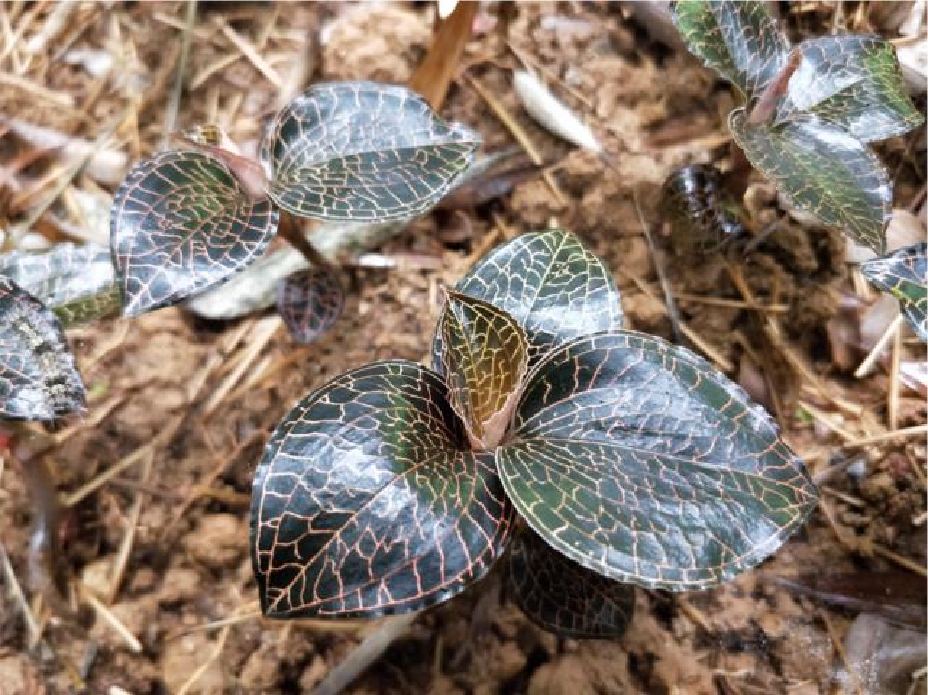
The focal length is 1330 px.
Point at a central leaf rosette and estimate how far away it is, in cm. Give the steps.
Location: (526, 452)
Opposite edges: (256, 491), (773, 430)
Size in the image = sqrt((773 - 256)**2 + (491 - 430)**2) = 521 px
Actual size ~ 7.3 cm
Depth = focal length * actual size / size in the image = 1330 * 7.3 / 521 = 18.6 cm
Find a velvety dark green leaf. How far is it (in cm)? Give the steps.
Location: (650, 464)
Opposite edges: (517, 409), (795, 527)
Size in the image = sqrt((795 - 517)**2 + (527 - 409)**2) = 302 px
Actual size ~ 4.2 cm
Depth = focal length * actual size / size in the image = 1330 * 4.2 / 302 = 18.5 cm
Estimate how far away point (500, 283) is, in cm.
20.9
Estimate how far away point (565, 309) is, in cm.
20.7
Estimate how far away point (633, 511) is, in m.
0.181
